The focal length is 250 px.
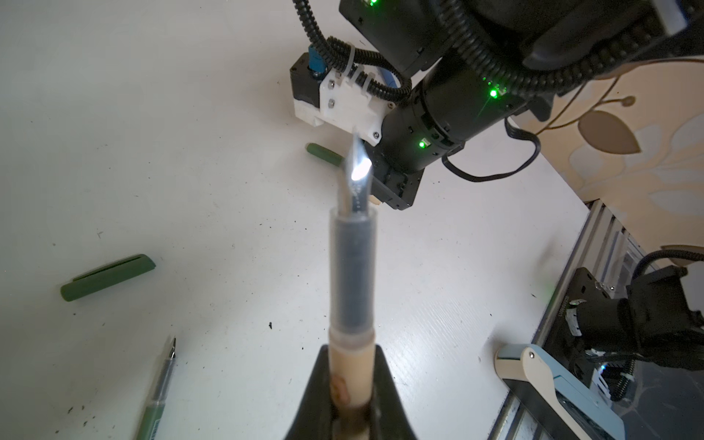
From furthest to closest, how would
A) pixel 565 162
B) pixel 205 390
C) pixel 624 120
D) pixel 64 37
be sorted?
pixel 565 162, pixel 624 120, pixel 64 37, pixel 205 390

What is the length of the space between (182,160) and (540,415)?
48.0 centimetres

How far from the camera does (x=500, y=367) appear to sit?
292 mm

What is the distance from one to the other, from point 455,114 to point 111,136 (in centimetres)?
32.3

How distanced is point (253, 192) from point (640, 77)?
65.4cm

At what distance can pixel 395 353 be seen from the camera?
266mm

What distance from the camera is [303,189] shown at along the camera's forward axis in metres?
0.298

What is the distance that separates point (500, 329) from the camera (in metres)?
0.323

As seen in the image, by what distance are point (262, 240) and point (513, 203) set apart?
0.412 metres

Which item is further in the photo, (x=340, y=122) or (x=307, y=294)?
(x=307, y=294)

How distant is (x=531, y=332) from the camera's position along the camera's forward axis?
338 millimetres

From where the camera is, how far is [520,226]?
1.343 ft

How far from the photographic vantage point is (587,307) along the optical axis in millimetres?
345

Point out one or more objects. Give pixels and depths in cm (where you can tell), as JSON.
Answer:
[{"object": "beige pen cap", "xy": [374, 201]}, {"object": "stubby dark green pen cap", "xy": [324, 153], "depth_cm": 31.6}]

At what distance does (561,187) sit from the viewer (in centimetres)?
49.2

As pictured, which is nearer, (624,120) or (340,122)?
(340,122)

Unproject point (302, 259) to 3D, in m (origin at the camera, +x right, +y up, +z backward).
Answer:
(-0.054, -0.041, -0.267)

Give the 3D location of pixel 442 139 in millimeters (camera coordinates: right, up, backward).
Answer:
(67, 55, -181)
